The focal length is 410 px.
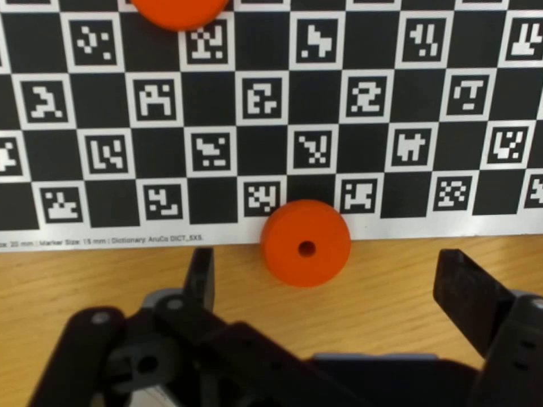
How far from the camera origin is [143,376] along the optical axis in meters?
0.111

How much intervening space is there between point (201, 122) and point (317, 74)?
47mm

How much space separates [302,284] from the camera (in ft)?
0.567

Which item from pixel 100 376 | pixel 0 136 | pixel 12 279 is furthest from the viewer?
pixel 12 279

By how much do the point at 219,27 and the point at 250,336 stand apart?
0.354 ft

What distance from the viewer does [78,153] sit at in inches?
6.10

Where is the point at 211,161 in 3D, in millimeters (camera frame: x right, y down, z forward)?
(-24, -16, 162)

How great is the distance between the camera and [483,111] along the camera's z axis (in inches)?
6.63

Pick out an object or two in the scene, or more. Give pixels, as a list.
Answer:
- orange ring (305, 243)

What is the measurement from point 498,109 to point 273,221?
0.099m

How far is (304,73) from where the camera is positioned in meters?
0.156

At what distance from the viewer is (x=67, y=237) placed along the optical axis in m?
0.165

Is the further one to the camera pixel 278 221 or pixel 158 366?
pixel 278 221

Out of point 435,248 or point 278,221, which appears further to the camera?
point 435,248

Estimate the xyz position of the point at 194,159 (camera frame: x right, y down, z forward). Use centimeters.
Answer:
(-3.0, -1.7, 16.1)

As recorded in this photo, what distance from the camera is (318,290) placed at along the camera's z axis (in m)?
0.192

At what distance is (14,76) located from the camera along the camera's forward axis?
14.4cm

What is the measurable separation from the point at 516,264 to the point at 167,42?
0.182m
